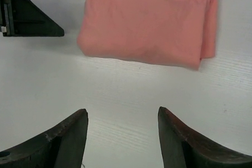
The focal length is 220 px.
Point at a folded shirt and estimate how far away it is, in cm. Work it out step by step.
Pixel: (148, 4)
Endpoints: (85, 8), (216, 9)
Apparent span = sqrt((216 - 85)**2 + (9 - 8)**2) = 131 px
Actual span ~ 23.5 cm
Depth = focal length * actual span / apparent span = 220 * 23.5 / 131 = 39.5 cm
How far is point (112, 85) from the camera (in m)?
0.424
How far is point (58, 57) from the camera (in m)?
0.459
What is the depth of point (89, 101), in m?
0.439
